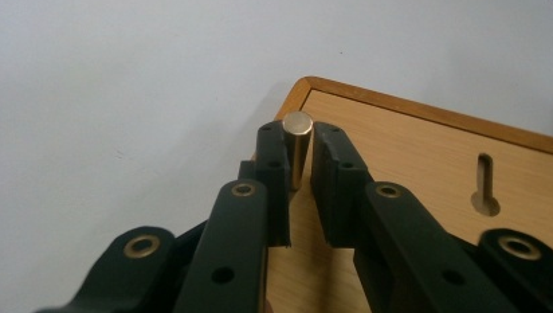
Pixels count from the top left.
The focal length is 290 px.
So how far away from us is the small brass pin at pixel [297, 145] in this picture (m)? Along the camera's viewing axis, the small brass pin at pixel [297, 145] is 0.094 m out.
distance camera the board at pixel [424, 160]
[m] The range from the camera to the board at pixel [424, 160] is 0.116 m.
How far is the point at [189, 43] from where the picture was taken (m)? In this image, the depth of the point at [189, 43] is roughly 0.159 m.
